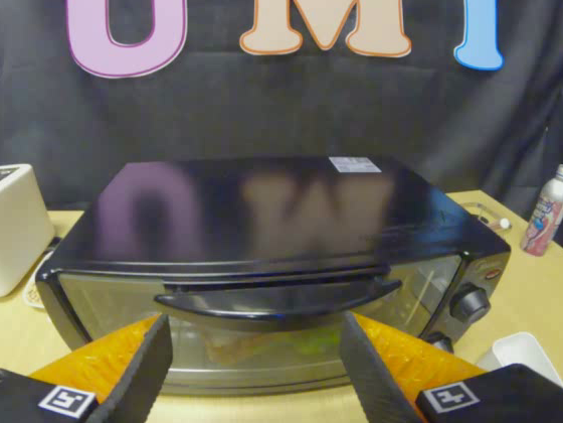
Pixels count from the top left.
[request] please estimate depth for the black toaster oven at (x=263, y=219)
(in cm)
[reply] 22.7 centimeters
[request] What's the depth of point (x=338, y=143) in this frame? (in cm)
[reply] 67.9 centimeters
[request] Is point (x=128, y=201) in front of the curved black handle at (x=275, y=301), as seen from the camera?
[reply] No
